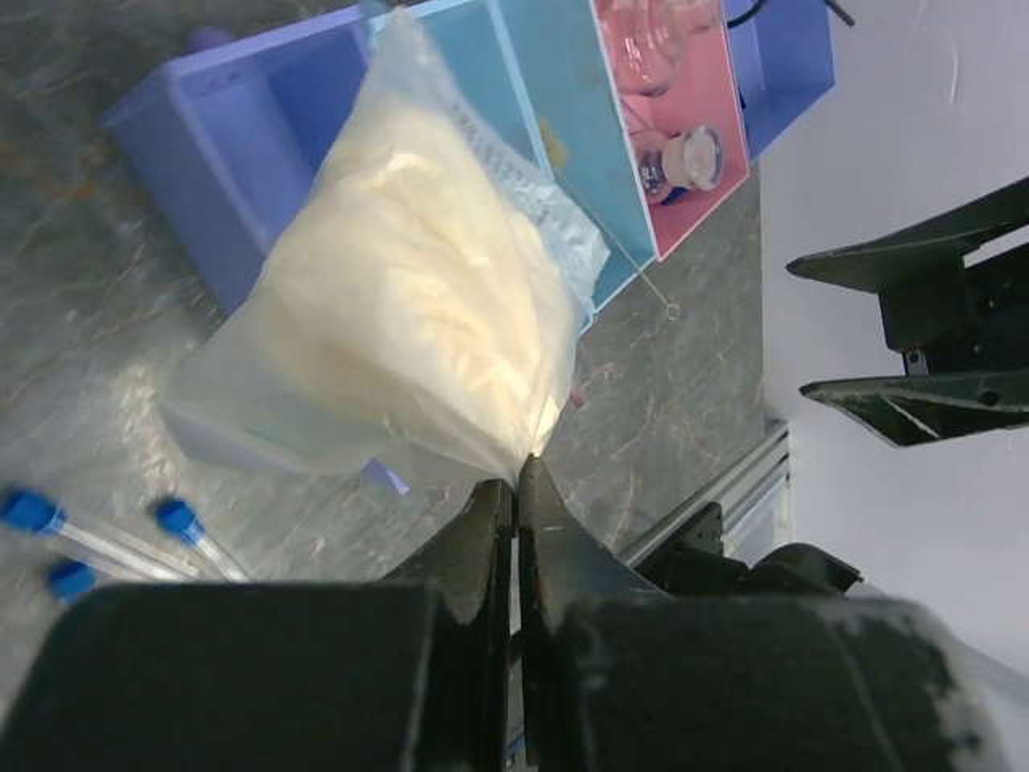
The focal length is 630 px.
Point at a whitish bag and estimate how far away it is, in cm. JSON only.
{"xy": [402, 336], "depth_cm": 12.8}
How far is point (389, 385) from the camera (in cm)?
13.1
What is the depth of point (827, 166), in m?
0.665
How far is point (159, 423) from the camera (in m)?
0.253
